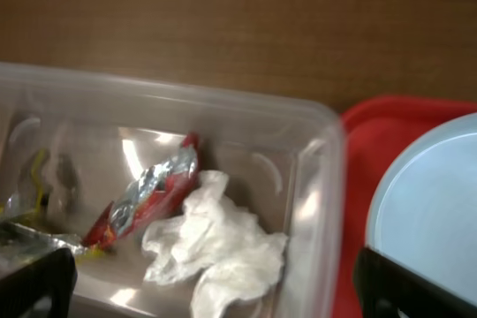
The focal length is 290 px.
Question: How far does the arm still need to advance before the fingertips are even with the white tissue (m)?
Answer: 0.088

